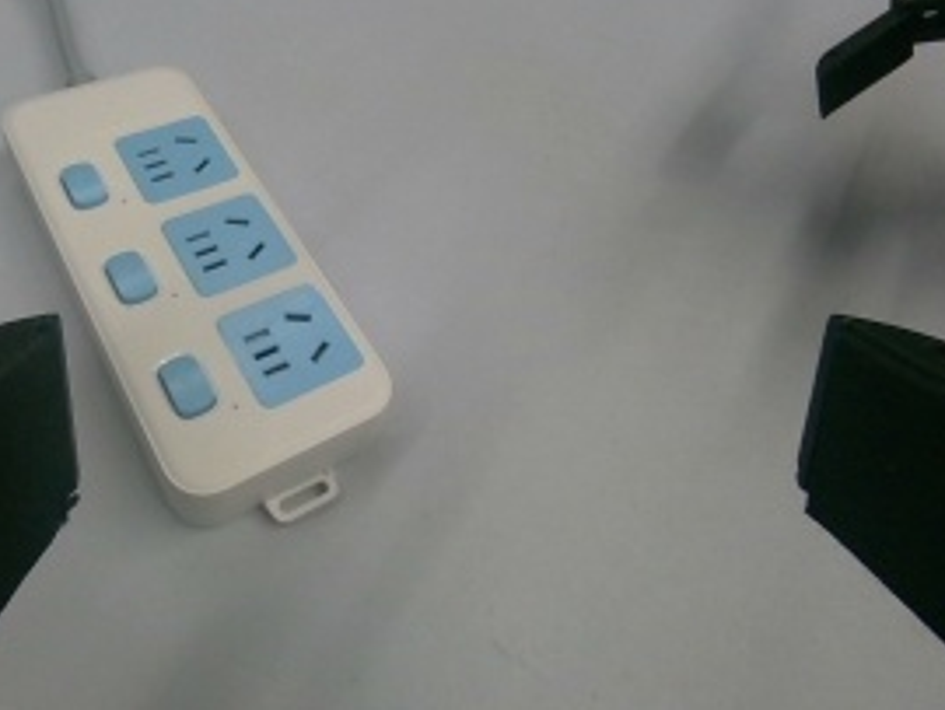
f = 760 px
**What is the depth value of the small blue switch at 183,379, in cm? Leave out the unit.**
21.3

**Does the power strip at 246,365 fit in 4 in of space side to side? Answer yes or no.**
yes

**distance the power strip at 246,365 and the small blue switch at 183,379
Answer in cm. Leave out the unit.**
1.8

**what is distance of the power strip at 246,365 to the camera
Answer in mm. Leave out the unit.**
220

